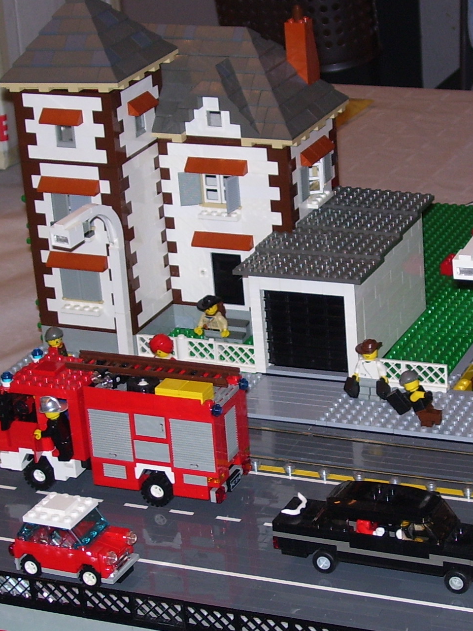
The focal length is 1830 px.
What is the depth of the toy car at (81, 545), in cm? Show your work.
Endpoints: (13, 540), (136, 540)
True size ≈ 7.3 cm
Apparent size = 136 − 13 = 123 px
Distance from the camera = focal length × true size ÷ apparent size = 1830 × 7.3 ÷ 123 = 108.6 cm
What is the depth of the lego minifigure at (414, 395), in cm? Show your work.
Endpoints: (400, 375), (439, 425)
True size ≈ 4.2 cm
Apparent size = √((439 − 400)² + (425 − 375)²) = 63 px
Distance from the camera = focal length × true size ÷ apparent size = 1830 × 4.2 ÷ 63 = 122.0 cm
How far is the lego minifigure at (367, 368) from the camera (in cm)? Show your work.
Endpoints: (380, 342), (380, 398)
True size ≈ 3.9 cm
Apparent size = 398 − 342 = 56 px
Distance from the camera = focal length × true size ÷ apparent size = 1830 × 3.9 ÷ 56 = 127.4 cm
